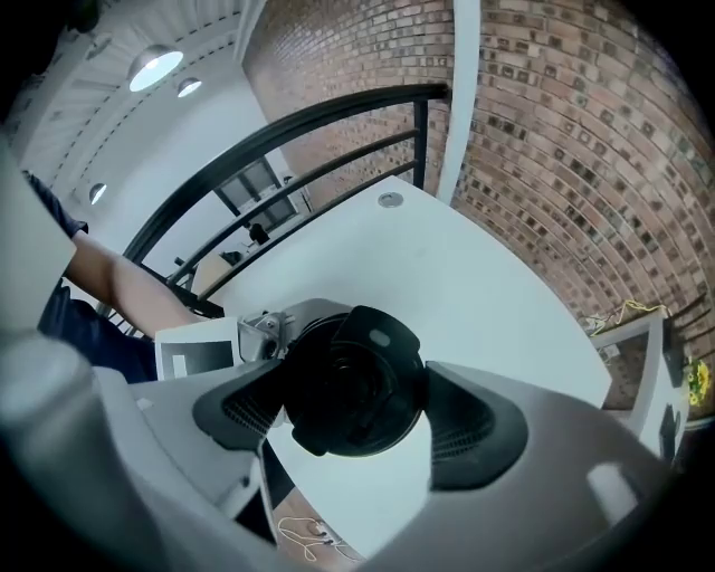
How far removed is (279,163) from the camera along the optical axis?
361.7 cm

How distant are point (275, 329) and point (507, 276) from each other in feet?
1.287

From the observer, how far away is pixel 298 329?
15.1 cm

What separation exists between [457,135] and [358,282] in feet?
2.687

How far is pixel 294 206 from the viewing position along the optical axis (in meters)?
4.115

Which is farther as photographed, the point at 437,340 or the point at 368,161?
the point at 368,161

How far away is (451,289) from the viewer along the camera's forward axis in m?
0.279

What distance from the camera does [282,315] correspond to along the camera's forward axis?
147mm

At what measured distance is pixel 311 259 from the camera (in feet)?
1.216

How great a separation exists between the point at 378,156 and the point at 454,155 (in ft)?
2.717

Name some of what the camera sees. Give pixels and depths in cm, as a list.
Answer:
- round lid (352, 385): 9.4 cm

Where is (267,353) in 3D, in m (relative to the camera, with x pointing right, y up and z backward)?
(-0.070, -0.059, -0.118)

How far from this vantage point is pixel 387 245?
0.350 metres

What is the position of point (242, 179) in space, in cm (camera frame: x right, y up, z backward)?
(-266.0, 235.5, -316.8)

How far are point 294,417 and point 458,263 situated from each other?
0.344 meters

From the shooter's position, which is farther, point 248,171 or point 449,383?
point 248,171

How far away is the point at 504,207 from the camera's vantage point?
68.4 centimetres

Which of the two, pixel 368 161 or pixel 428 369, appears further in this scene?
pixel 368 161
